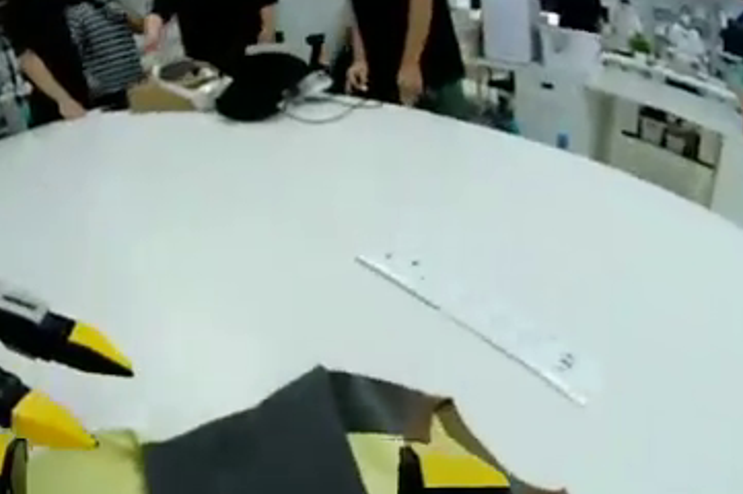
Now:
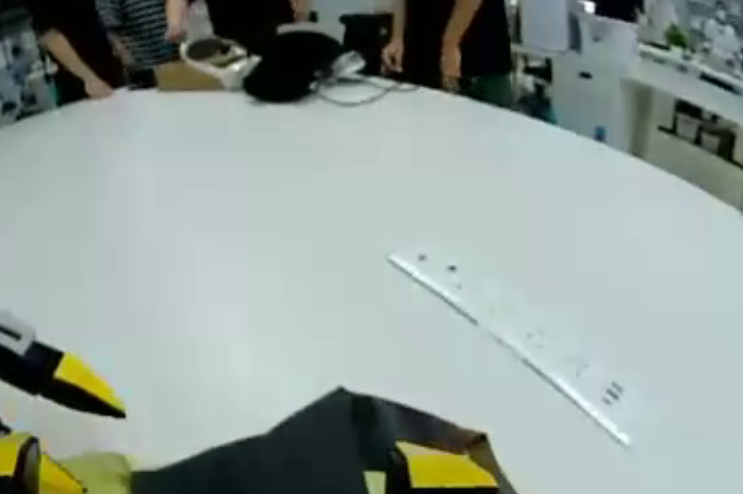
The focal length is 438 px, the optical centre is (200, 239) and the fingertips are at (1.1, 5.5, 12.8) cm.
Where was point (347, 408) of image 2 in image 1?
[327, 384]
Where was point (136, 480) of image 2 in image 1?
[145, 450]
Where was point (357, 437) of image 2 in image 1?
[337, 407]
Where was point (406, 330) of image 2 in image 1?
[375, 317]
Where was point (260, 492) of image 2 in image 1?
[258, 462]
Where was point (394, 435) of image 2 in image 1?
[369, 404]
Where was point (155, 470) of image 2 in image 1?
[161, 441]
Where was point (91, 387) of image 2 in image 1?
[102, 350]
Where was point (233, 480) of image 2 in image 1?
[233, 449]
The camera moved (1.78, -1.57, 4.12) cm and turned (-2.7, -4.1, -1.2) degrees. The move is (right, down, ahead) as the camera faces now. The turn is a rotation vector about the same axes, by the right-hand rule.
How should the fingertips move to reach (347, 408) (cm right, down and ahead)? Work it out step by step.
In image 1: (327, 384)
Lens distortion: too large to triangulate
Estimated depth: about 26.0 cm
Right of the camera: about 9.6 cm
Down from the camera: about 11.0 cm
Offset = (right, down, depth) - fingertips = (9.6, 11.0, 26.0) - (1.1, 5.5, 12.8) = (8.5, 5.5, 13.2) cm
Is that point where the fingertips would close? no
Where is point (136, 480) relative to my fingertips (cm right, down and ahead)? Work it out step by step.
In image 1: (145, 450)
Lens distortion: too large to triangulate
Estimated depth: about 23.5 cm
Right of the camera: about -3.9 cm
Down from the camera: about 14.6 cm
Offset = (right, down, depth) - fingertips = (-3.9, 14.6, 23.5) - (1.1, 5.5, 12.8) = (-5.0, 9.1, 10.7) cm
Is that point where the fingertips would close? no
